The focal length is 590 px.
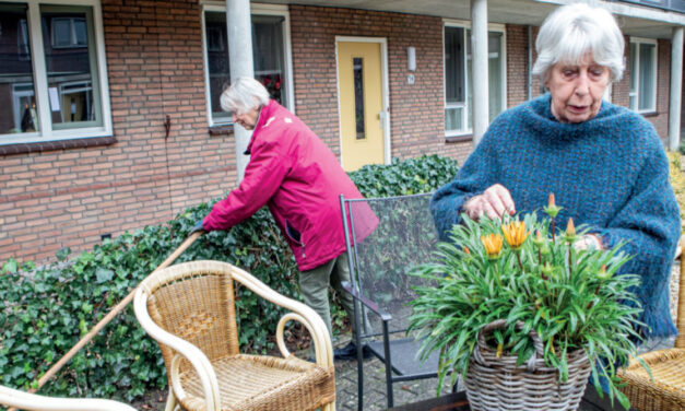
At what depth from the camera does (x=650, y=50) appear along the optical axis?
19.8 meters

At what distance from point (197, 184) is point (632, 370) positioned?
260 inches

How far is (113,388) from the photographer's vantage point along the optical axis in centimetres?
335

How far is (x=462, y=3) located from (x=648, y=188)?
9.15 m

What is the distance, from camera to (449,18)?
1198 cm

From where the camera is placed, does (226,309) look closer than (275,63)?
Yes

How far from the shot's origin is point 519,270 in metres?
1.28

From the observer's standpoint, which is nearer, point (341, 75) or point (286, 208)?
point (286, 208)

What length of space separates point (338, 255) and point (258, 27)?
6.22 metres

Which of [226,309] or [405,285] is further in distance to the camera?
[405,285]

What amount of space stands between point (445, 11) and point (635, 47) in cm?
1074

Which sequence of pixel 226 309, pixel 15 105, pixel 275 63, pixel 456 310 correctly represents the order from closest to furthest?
pixel 456 310 → pixel 226 309 → pixel 15 105 → pixel 275 63

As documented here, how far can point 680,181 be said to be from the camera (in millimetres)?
7957

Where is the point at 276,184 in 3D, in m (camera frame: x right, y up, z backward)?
(-0.37, 0.12, -3.33)

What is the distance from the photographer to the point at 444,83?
39.2 feet

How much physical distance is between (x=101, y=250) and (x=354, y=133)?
24.1ft

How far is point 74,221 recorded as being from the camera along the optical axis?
7.07 metres

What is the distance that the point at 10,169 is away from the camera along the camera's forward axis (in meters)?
6.53

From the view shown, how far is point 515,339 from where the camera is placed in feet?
4.03

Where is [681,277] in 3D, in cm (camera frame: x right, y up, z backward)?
(155, -33, -271)

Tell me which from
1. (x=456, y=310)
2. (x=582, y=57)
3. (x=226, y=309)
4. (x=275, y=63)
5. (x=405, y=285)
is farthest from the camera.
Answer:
(x=275, y=63)

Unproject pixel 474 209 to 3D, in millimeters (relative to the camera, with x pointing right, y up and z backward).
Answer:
(392, -11, -1751)

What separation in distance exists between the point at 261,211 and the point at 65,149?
13.5 feet
